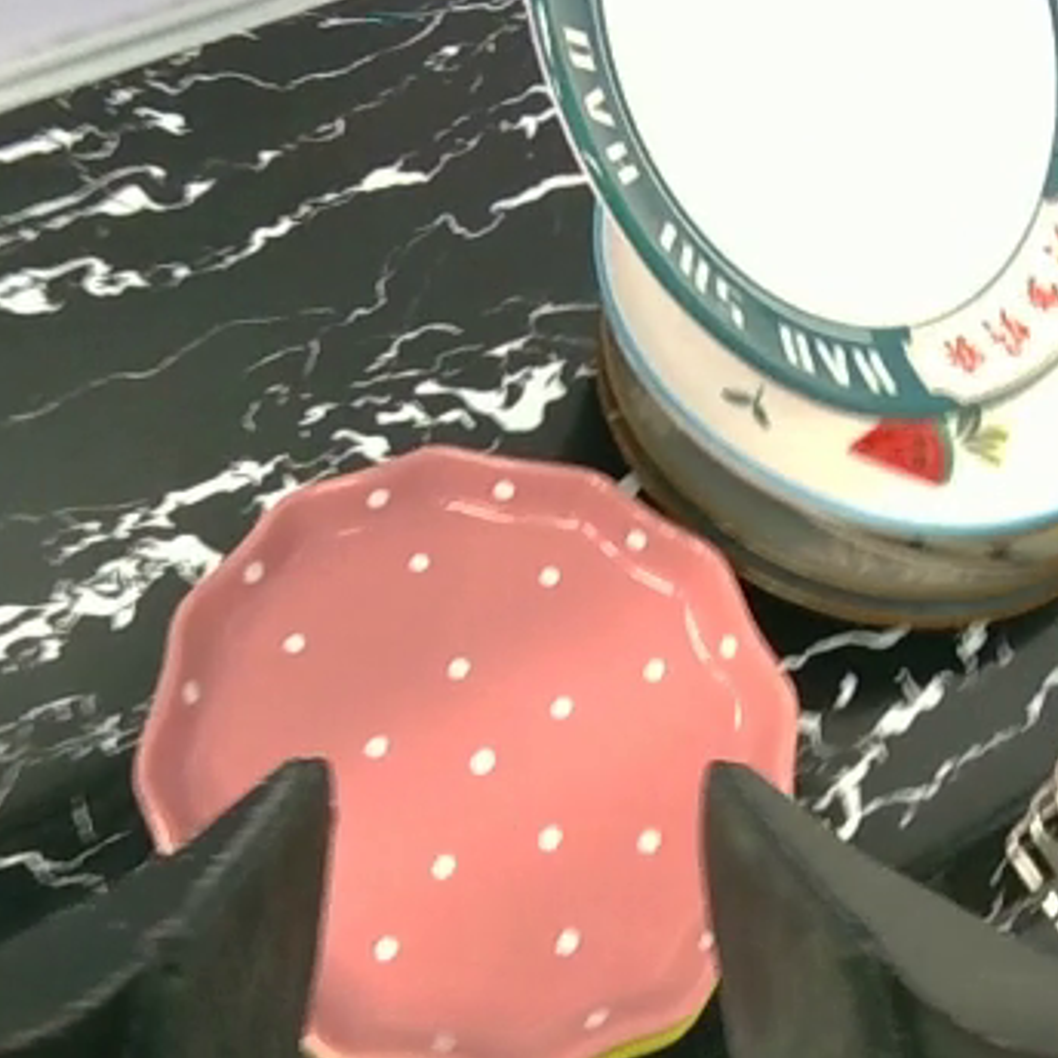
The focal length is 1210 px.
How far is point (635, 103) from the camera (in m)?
0.300
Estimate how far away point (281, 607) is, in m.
0.382
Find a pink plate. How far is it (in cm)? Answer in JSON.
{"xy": [453, 730], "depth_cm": 37.5}
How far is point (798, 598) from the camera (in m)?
0.403
